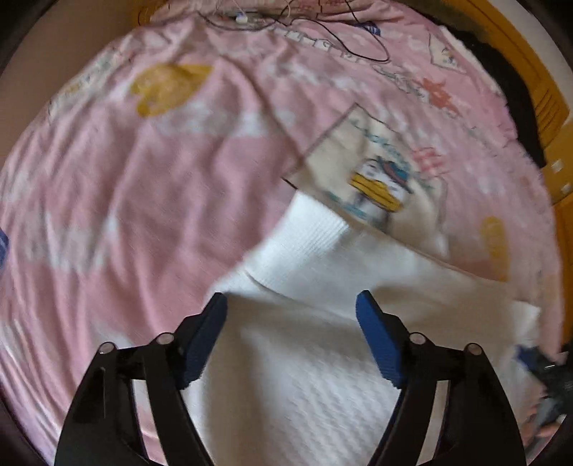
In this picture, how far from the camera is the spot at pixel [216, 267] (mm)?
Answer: The spot at pixel [216, 267] sits about 145 mm away.
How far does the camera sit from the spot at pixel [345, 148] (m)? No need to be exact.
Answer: About 0.22 m from the camera.
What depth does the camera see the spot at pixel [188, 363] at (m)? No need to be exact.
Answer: Depth: 0.06 m.
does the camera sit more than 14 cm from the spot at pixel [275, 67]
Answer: Yes.
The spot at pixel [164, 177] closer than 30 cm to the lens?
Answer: Yes.
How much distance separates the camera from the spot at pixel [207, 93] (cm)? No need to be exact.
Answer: About 21 cm.
